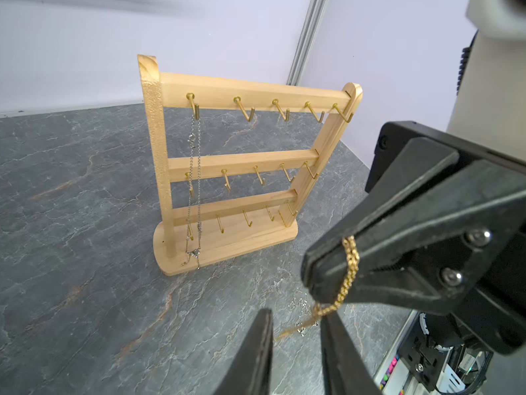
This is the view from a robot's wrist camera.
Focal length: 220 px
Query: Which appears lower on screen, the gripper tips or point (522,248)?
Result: The gripper tips
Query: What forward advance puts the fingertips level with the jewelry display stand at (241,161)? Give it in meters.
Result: 0.20 meters
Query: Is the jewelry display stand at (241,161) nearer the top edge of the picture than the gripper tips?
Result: Yes
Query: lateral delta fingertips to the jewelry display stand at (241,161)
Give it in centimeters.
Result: Left 6 centimeters
